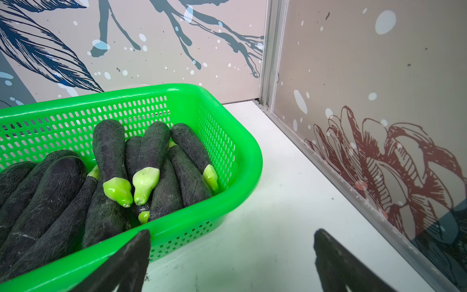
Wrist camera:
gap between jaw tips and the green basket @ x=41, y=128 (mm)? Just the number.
330
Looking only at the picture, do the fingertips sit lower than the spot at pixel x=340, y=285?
no
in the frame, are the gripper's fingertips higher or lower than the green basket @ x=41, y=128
lower
